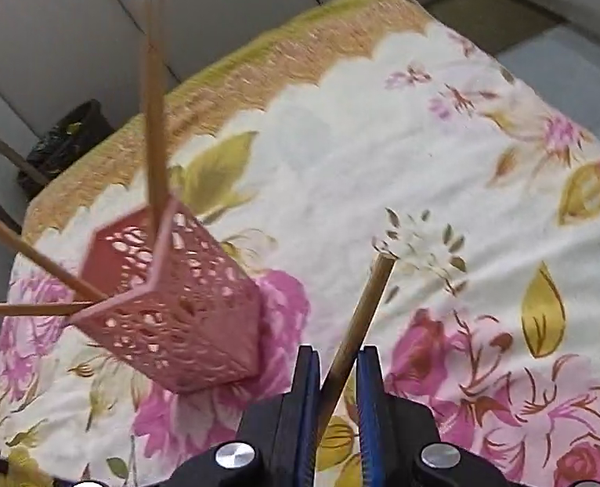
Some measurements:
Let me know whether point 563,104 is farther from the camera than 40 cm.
Yep
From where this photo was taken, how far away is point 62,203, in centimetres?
That's 60.1 cm.
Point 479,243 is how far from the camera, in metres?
The camera is 0.266 m from point 479,243.
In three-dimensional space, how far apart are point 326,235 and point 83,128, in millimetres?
Approximately 775 mm.
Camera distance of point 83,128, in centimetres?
90.8 cm, roughly.
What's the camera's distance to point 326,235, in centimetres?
It's 33.5 cm away.
